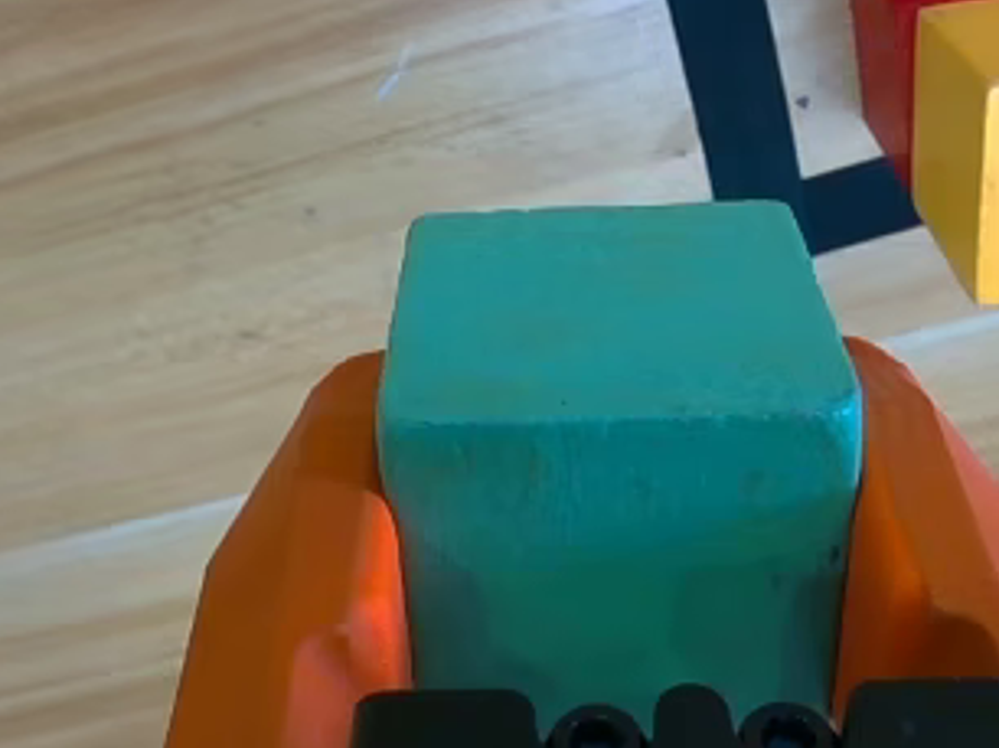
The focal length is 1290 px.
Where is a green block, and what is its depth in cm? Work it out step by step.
Pixel: (618, 409)
Endpoints: (384, 477), (860, 458)
Apparent size = √((860 − 384)² + (477 − 458)²) = 476 px
Physical size ≈ 4.1 cm
Depth = focal length × physical size ÷ apparent size = 1290 × 4.1 ÷ 476 = 11.1 cm
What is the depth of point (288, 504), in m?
0.111
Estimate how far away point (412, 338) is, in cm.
11.9
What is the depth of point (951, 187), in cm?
21.8
